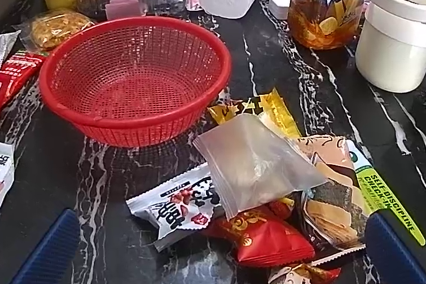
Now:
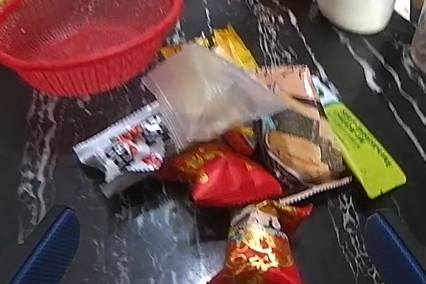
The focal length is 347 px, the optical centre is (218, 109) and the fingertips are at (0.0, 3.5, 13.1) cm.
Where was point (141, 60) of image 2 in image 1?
[190, 119]
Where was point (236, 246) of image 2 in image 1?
out of view
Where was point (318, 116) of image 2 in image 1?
[351, 184]
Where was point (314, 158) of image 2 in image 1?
[345, 224]
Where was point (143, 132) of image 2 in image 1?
[193, 194]
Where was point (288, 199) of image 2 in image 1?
[319, 261]
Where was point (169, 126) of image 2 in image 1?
[220, 193]
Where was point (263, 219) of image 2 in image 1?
[297, 280]
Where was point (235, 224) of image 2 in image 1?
[272, 283]
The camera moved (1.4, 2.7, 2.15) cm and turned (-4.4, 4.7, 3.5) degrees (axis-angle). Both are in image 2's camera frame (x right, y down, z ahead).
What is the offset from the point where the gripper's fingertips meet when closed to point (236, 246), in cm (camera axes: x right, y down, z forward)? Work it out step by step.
In image 1: out of view, so can't triangulate
Estimated depth ≈ 16.4 cm
Right of the camera ≈ 0.9 cm
Down from the camera ≈ 6.9 cm
From the fingertips = (right, down, depth) − fingertips = (0.9, 6.9, 16.4) − (0.0, 3.5, 13.1) = (0.9, 3.4, 3.3) cm
Between the fingers? no
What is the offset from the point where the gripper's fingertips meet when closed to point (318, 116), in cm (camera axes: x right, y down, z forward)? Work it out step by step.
In image 1: (351, 184)
Lens distortion: too large to triangulate
Estimated depth ≈ 23.4 cm
Right of the camera ≈ 6.9 cm
Down from the camera ≈ 0.5 cm
From the fingertips = (right, down, depth) − fingertips = (6.9, 0.5, 23.4) − (0.0, 3.5, 13.1) = (6.9, -3.0, 10.3) cm
Between the fingers? no
